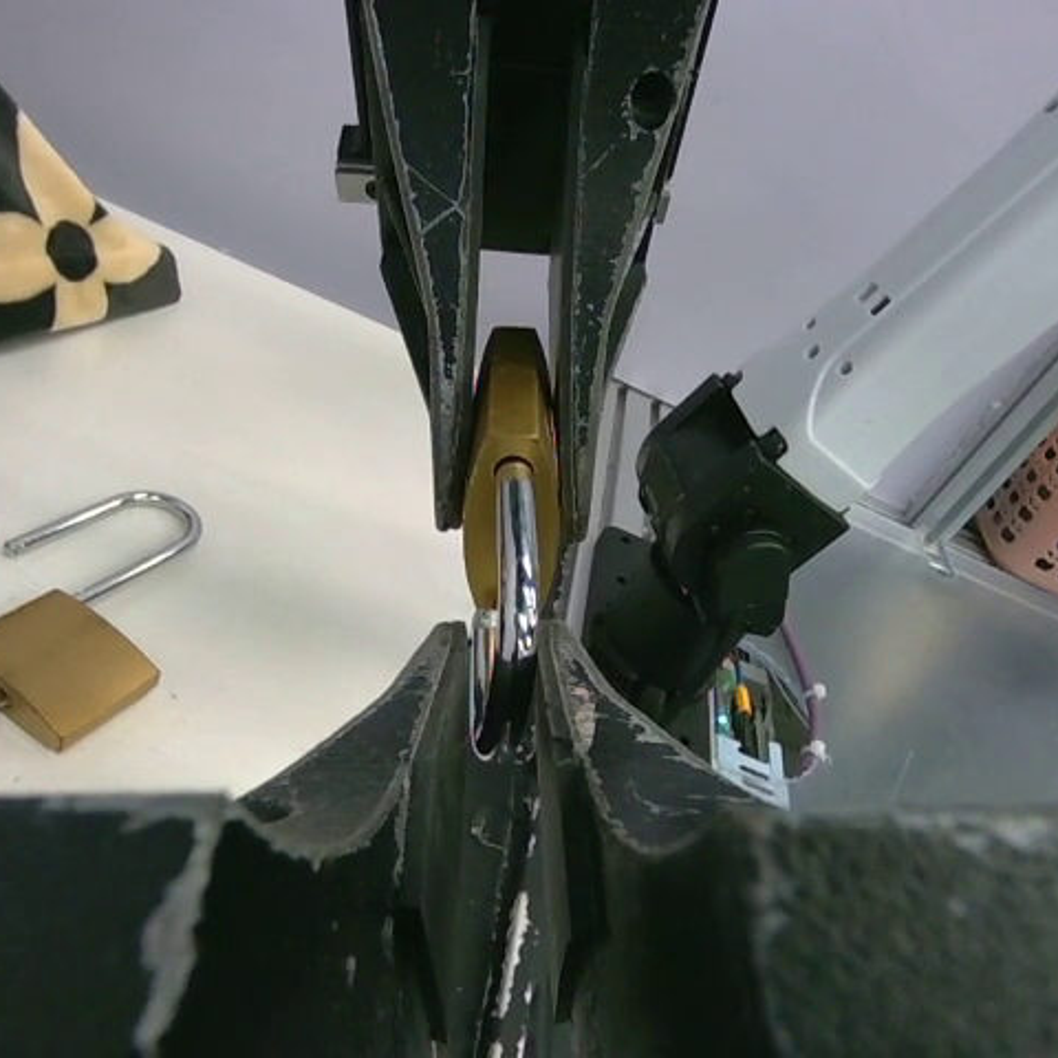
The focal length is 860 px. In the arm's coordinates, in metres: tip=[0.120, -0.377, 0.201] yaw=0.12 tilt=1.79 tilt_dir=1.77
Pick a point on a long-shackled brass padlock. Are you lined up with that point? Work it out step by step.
Long-shackled brass padlock: pixel (51, 662)
Spot straight below the gripper: (499, 638)
Gap right in the picture ≈ -0.110 m
Gap up in the picture ≈ 0.110 m (measured parallel to the ground, though from here the point appears below the landing spot)
Picture right, in the arm's axes = (cos(yaw), sin(yaw)) = (cos(0.12), sin(0.12)) = (0.993, 0.120)
Picture up, in the arm's axes = (-sin(yaw), cos(yaw)) = (-0.120, 0.993)
Move = gap right × picture right + gap up × picture up = -0.110 × (0.993, 0.120) + 0.110 × (-0.120, 0.993) = (-0.122, 0.096) m
Target = tip + move = (0.120, -0.377) + (-0.122, 0.096) = (-0.002, -0.281) m
Length of the move = √((-0.122)² + 0.096²) = 0.155 m
Lined up (within 0.02 m)? 0.155 ≥ 0.02, so no
